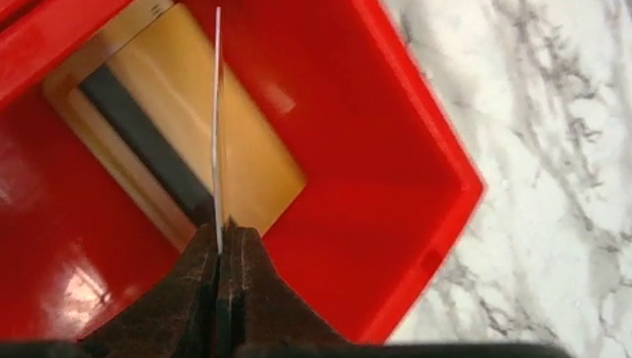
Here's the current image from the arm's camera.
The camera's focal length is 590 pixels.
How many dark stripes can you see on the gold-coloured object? One dark stripe
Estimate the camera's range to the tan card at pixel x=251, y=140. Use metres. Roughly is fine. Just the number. 0.22
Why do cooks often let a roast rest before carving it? Resting helps the meat hold on to its juices when it is cut.
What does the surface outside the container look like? It is a white surface with grey, marble-like veins.
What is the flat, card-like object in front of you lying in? A red container
